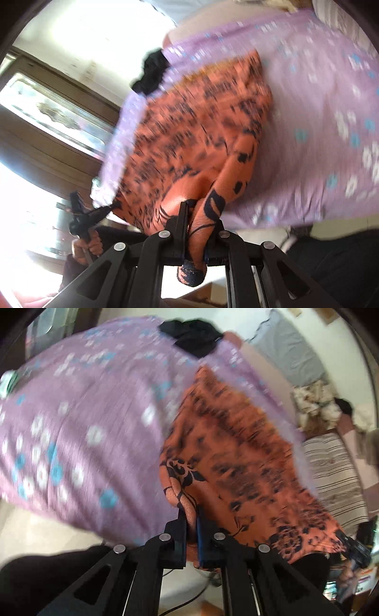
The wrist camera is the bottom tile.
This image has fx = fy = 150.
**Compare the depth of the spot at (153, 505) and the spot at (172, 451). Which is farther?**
The spot at (172, 451).

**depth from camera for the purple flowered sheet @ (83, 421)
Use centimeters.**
Around 13.6 centimeters.

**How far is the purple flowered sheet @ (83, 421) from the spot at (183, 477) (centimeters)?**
Around 14.3 centimeters.

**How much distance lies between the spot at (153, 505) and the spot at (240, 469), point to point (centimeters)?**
Around 16.1 centimeters.

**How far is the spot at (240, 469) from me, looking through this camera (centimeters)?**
Around 24.0 centimeters.

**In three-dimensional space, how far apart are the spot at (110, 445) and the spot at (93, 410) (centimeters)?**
Around 6.3 centimeters.

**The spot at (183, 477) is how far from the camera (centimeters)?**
Around 13.2 centimeters.

